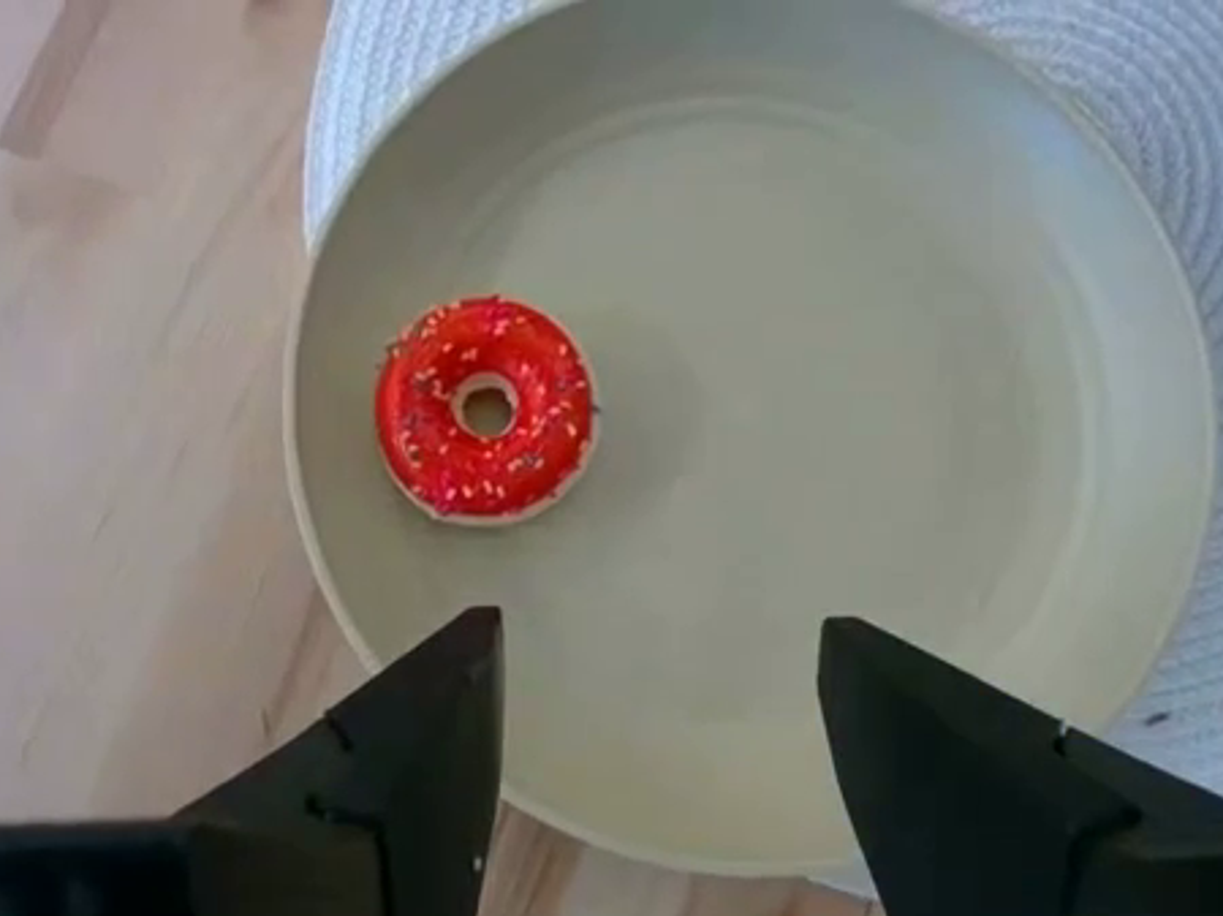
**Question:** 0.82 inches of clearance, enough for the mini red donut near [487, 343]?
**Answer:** no

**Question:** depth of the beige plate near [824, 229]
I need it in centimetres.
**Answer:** About 21.4 centimetres.

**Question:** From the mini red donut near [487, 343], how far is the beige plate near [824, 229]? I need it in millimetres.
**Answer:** 89 millimetres or so.

